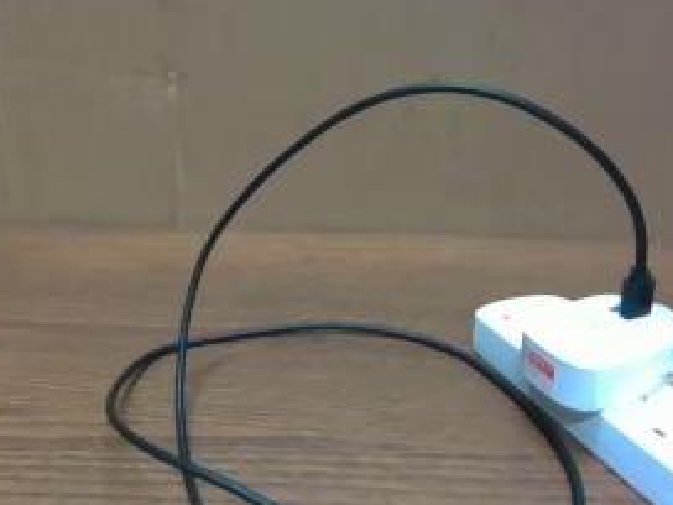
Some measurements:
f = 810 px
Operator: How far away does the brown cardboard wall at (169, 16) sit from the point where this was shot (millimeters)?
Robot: 584 millimeters.
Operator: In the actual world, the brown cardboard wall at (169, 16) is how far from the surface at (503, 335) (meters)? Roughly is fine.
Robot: 0.33 meters.
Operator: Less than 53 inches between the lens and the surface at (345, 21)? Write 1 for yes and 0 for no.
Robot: 1
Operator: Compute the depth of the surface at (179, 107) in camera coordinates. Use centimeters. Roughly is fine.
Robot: 61 centimeters.
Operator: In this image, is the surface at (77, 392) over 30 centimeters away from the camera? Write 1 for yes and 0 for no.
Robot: 1
